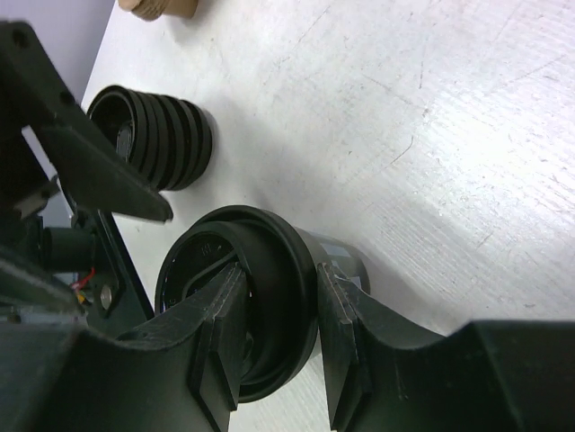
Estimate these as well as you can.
pixel (x=75, y=238) minus pixel (x=542, y=319) depth: 30.4 cm
camera-to-pixel (x=134, y=66) distance: 47.1 cm
Euclidean pixel (x=90, y=287)–pixel (x=405, y=68): 47.9 cm
pixel (x=216, y=374) → pixel (x=259, y=235) length: 7.1 cm
farther from viewpoint pixel (x=216, y=374) vs pixel (x=405, y=68): pixel (x=405, y=68)
closest to lens, pixel (x=259, y=235) or pixel (x=90, y=287): pixel (x=259, y=235)
direct distance pixel (x=75, y=238)–pixel (x=542, y=319): 50.2 cm
